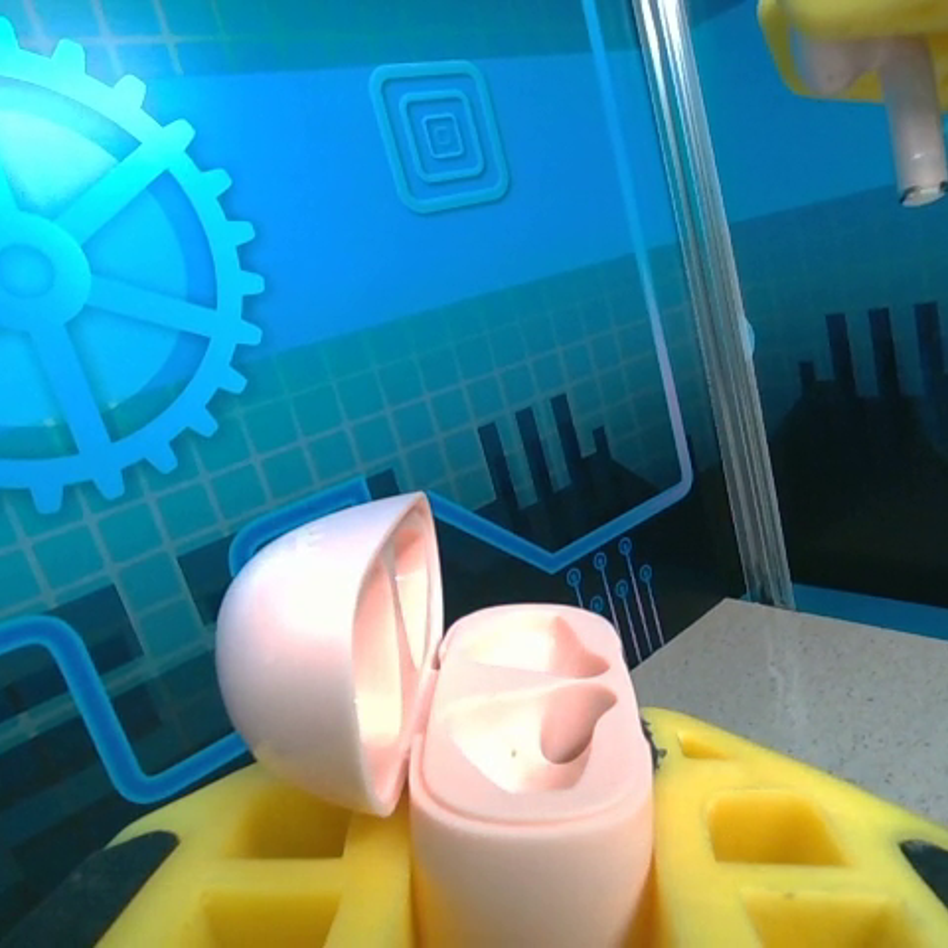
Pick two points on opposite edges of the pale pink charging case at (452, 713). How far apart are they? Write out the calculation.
Real size ≈ 4.3 cm
Endpoints: (292, 534), (633, 915)
Size in the image = √((633 − 292)² + (915 − 534)²) = 511 px
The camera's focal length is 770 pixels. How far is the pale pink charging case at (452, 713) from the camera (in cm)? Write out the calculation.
Depth = focal length × real size / size in the image = 770 × 4.3 / 511 = 6.5 cm
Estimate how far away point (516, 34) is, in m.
0.675
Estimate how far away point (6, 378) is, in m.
0.456
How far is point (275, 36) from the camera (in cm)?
54.7
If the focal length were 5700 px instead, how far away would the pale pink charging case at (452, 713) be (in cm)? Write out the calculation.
Depth = focal length × real size / size in the image = 5700 × 4.3 / 511 = 48.0 cm
